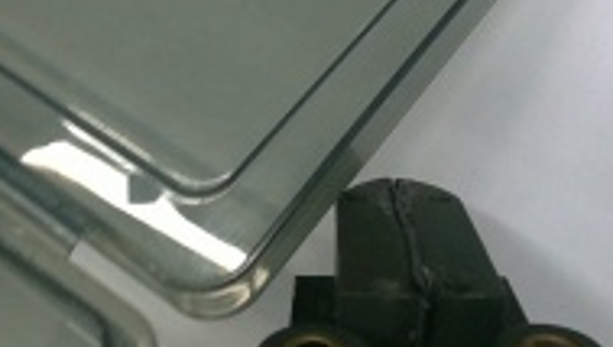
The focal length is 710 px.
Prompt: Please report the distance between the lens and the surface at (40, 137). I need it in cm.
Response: 12.7 centimetres.

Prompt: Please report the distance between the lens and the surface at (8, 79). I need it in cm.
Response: 13.4 centimetres.

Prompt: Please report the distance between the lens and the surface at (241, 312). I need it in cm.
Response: 10.9 centimetres.

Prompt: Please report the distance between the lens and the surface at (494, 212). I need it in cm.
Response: 11.5 centimetres.

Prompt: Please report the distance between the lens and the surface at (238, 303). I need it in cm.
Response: 10.9 centimetres.

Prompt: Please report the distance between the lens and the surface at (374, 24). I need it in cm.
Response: 13.4 centimetres.

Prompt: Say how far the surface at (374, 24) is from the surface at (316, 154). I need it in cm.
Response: 3.9 centimetres.

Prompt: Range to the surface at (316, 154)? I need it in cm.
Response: 10.6 centimetres.

